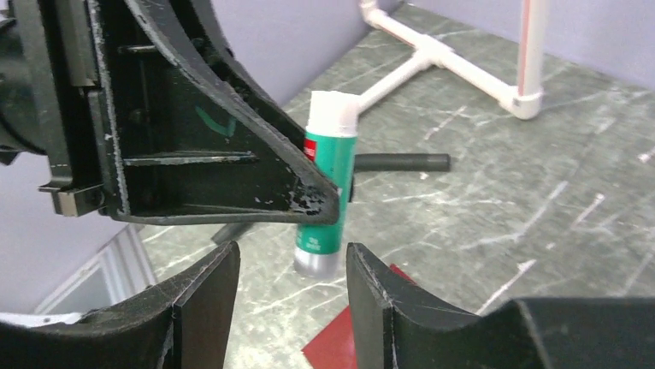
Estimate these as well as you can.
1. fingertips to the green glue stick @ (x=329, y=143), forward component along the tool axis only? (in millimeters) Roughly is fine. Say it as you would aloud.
twenty millimetres
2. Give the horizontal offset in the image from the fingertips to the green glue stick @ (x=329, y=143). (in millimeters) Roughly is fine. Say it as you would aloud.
right: thirteen millimetres
